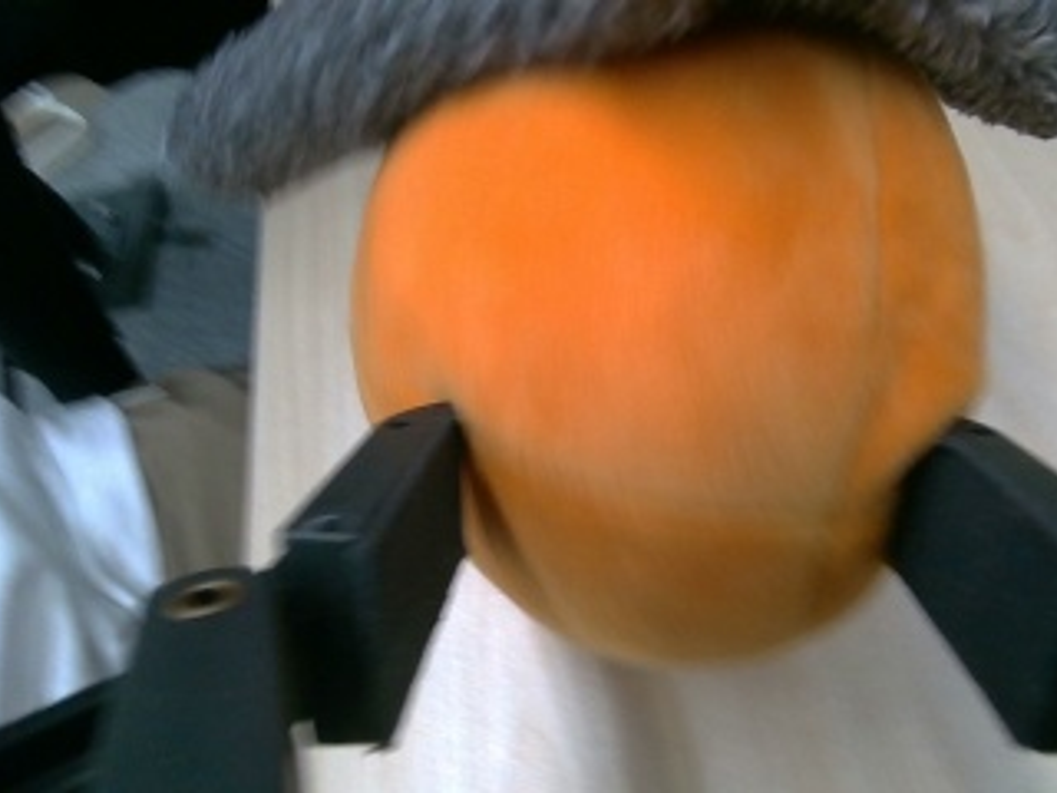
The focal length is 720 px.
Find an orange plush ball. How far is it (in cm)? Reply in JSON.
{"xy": [668, 272], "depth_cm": 7.8}
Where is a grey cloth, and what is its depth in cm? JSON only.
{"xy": [312, 87], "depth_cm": 10.7}
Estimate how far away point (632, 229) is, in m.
0.08
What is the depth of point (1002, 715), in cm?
7.6
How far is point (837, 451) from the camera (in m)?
0.08
